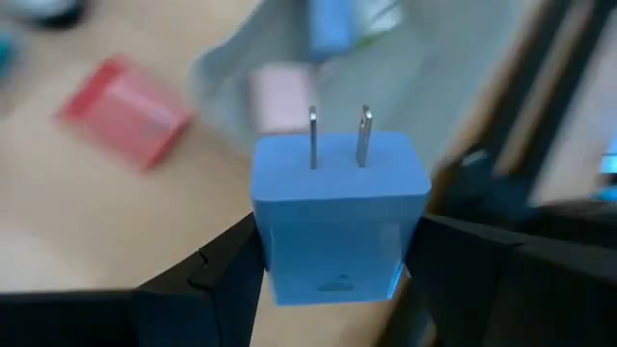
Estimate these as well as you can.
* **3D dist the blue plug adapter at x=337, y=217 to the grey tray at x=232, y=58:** 18.6 cm
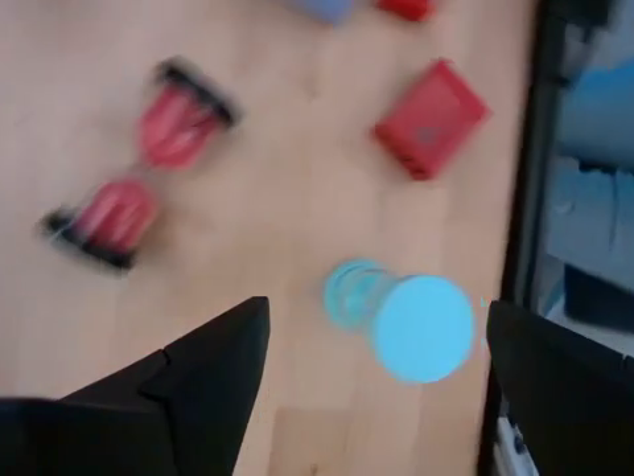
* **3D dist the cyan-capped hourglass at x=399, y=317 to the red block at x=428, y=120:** 12.8 cm
